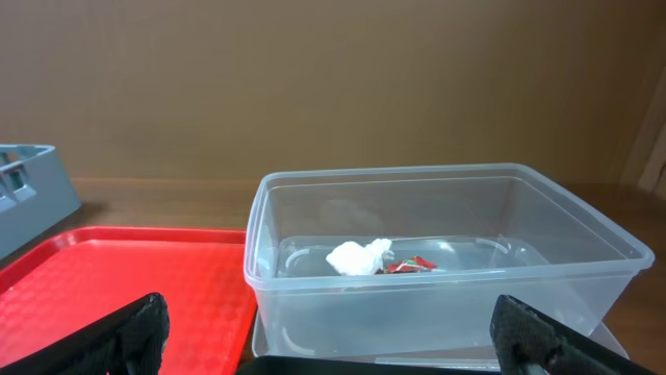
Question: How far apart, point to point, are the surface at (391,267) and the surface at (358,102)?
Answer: 302 mm.

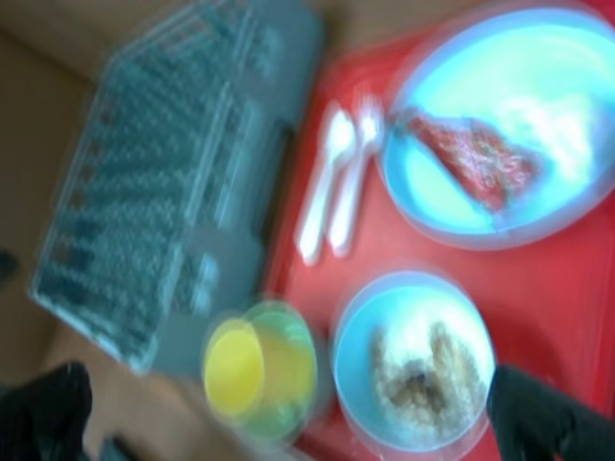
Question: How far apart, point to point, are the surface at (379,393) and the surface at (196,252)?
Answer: 232 mm.

